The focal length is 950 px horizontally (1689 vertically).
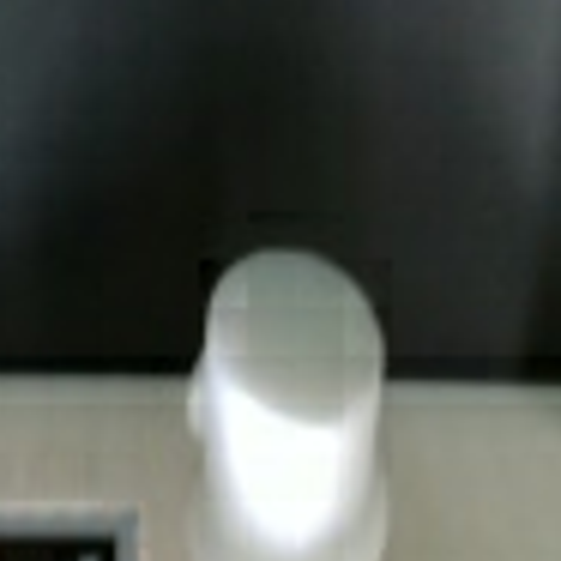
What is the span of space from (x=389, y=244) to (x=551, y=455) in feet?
0.10

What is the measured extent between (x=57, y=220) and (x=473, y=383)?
67mm

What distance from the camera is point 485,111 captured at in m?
0.14

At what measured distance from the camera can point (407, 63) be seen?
0.14 m

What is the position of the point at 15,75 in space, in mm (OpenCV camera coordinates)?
(-37, -16, 128)

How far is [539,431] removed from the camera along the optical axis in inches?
5.94

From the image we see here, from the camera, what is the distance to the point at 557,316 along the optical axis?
15.3 cm

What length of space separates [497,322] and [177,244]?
0.05 meters

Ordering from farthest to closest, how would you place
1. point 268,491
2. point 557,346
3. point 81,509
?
point 557,346 > point 81,509 > point 268,491

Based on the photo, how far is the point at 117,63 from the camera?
0.13 meters

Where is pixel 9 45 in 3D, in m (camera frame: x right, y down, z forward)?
(-0.037, -0.018, 0.127)

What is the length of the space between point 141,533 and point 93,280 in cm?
2.4

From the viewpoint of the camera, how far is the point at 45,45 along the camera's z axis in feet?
0.42

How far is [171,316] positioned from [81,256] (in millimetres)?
15

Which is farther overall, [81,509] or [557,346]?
[557,346]

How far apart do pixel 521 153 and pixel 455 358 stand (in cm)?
2.1

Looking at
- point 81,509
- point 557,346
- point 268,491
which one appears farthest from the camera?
point 557,346

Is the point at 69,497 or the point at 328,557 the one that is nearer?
the point at 328,557

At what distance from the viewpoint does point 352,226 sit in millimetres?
143

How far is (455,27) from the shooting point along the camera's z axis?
13.6cm

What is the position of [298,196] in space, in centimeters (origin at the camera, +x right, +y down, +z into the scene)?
(0.3, -0.7, 14.0)

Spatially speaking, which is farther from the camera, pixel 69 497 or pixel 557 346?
pixel 557 346

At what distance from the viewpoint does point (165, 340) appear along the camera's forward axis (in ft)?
0.47
